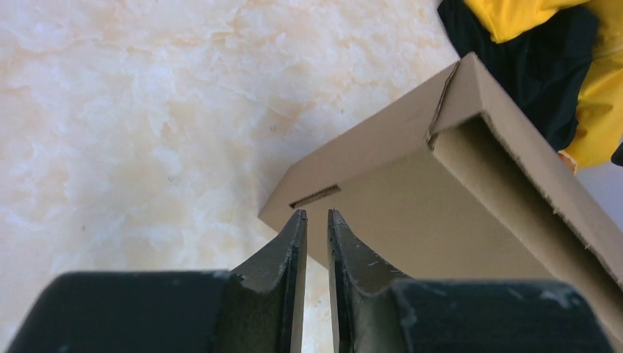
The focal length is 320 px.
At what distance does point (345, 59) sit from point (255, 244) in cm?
23.4

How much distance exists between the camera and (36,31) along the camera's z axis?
22.2 centimetres

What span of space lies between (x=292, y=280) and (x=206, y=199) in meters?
0.190

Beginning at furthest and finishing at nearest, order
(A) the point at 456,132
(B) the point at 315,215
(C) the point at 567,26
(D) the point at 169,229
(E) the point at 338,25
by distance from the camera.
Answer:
(C) the point at 567,26, (E) the point at 338,25, (D) the point at 169,229, (B) the point at 315,215, (A) the point at 456,132

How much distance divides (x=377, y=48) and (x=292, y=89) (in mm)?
150

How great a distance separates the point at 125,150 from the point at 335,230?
19.2cm

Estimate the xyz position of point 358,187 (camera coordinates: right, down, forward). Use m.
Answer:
(0.020, 0.005, 0.156)

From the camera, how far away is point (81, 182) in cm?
21.3

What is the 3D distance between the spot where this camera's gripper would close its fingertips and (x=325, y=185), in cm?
3.3

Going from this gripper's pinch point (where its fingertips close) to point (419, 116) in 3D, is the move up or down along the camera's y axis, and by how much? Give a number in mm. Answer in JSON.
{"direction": "up", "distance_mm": 46}

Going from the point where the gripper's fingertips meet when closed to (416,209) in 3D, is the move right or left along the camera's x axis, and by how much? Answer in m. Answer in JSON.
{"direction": "right", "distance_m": 0.046}

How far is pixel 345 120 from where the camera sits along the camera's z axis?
0.344 metres

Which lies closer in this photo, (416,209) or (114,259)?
(416,209)

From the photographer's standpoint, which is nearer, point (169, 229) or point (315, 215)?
point (315, 215)

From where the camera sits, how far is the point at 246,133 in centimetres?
28.2

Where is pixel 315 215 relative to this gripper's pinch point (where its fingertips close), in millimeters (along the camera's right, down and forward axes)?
(-1, 5, 51)

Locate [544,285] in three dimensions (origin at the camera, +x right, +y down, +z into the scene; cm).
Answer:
(2.4, 1.1, 3.3)

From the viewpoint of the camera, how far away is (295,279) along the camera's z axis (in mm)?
82

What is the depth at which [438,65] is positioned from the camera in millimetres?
459

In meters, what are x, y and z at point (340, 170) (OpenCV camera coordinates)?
(0.013, -0.003, 0.173)

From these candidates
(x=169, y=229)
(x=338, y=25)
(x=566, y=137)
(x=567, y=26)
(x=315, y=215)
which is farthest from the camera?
(x=566, y=137)

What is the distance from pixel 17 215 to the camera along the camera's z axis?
0.193 m

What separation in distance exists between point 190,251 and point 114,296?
0.725 ft

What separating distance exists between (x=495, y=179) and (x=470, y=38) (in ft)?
1.438

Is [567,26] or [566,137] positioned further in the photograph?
[566,137]

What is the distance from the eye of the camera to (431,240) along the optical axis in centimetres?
16.3

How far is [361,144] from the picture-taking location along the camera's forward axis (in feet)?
0.584
